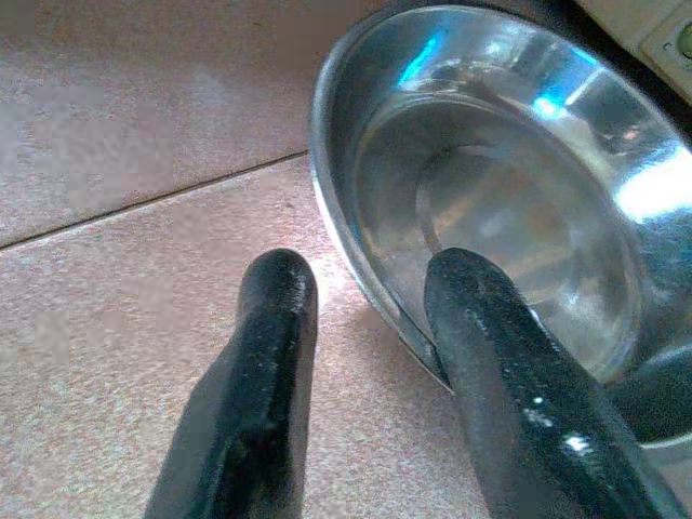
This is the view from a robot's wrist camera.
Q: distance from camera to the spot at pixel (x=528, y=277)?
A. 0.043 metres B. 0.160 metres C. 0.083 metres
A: B. 0.160 metres
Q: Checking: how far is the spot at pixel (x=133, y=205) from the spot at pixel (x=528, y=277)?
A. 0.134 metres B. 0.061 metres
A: A. 0.134 metres
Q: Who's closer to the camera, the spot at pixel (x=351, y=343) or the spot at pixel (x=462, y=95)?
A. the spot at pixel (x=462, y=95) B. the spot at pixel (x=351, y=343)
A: B. the spot at pixel (x=351, y=343)
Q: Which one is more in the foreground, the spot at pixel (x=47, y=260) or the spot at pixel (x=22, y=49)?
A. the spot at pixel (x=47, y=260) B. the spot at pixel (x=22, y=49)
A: A. the spot at pixel (x=47, y=260)
